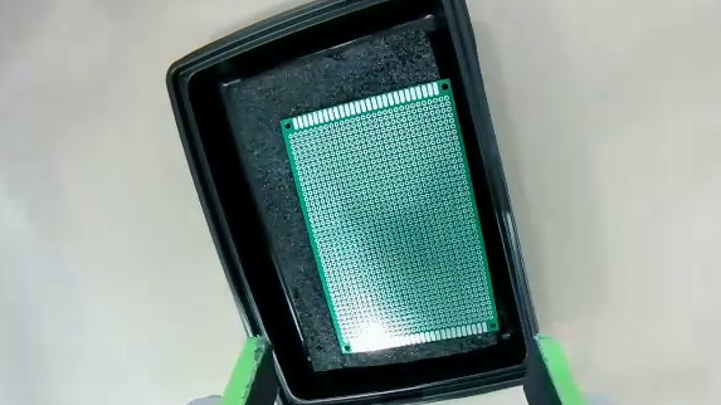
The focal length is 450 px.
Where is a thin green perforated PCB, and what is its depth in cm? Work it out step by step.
Location: (380, 167)
Opposite edges: (364, 100), (418, 343)
Apparent size = √((418 - 364)² + (343 - 100)²) = 249 px
Physical size ≈ 12.1 cm
Distance from the camera = focal length · physical size / apparent size = 450 · 12.1 / 249 = 21.9 cm
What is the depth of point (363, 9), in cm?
17.3
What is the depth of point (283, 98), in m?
0.205
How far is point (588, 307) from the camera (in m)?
0.216
